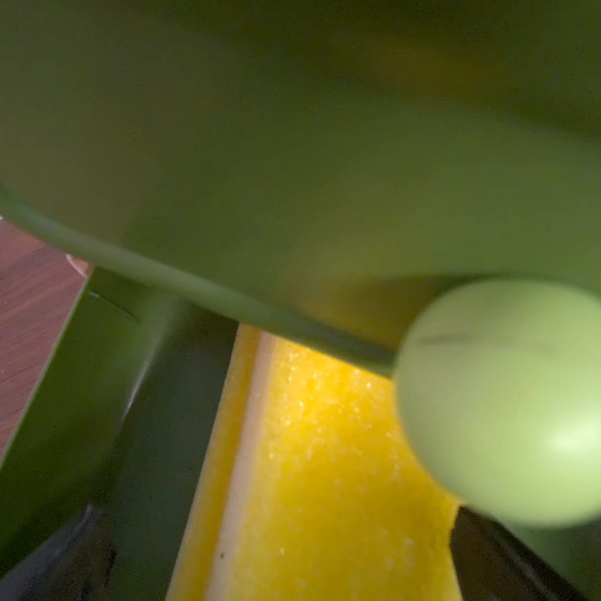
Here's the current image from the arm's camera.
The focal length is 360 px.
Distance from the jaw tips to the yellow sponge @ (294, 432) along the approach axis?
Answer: 15mm.
